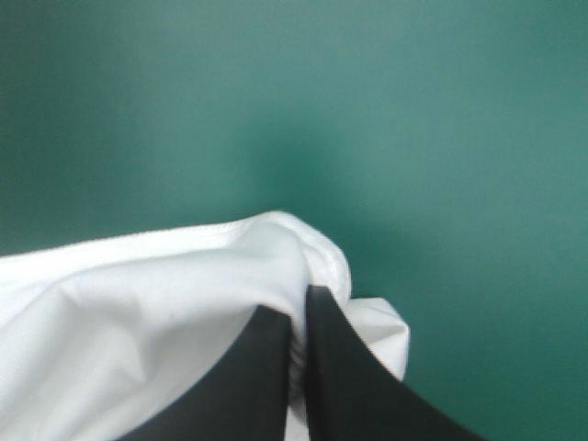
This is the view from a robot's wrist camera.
**Question:** If I'm looking through this camera, how far away is pixel [301, 368]? (Unit: centimeters) No need to be exact. Leave out the unit.
**Answer:** 11

**Question:** Range to pixel [444, 211]? (Unit: centimeters) No need to be exact. Leave out the unit.
**Answer:** 17

**Question:** Order pixel [249, 385] and pixel [493, 287] by distance to the camera: which is closest?
**Answer:** pixel [249, 385]

**Question:** Distance, pixel [444, 211] to pixel [259, 406]? (Unit: centimeters) No need to be exact. Leave out the unit.
**Answer:** 12

